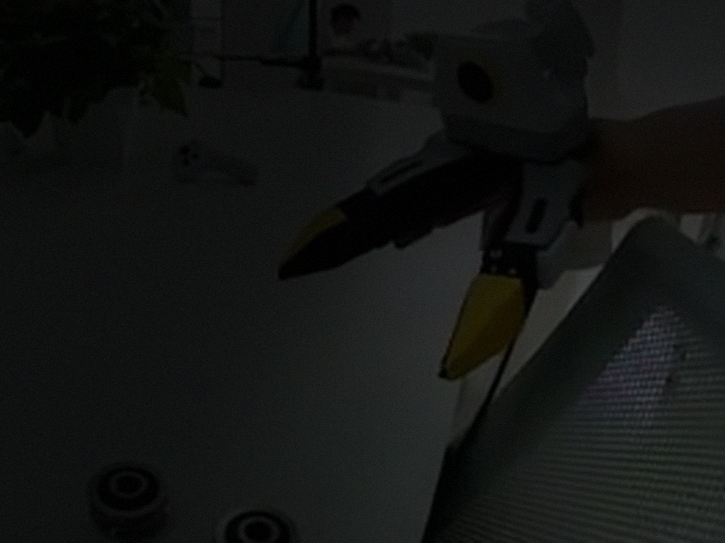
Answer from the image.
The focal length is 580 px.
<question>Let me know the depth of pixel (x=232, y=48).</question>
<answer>5.228 metres</answer>
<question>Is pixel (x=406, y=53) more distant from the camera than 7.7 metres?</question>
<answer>nope</answer>
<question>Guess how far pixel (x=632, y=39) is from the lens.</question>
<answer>4.704 metres</answer>
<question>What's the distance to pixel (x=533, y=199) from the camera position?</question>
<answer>0.278 metres</answer>
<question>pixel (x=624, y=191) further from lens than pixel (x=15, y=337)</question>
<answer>nope</answer>
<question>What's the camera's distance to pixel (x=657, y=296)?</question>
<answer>0.286 metres</answer>
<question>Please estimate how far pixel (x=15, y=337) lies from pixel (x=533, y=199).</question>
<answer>0.378 metres</answer>
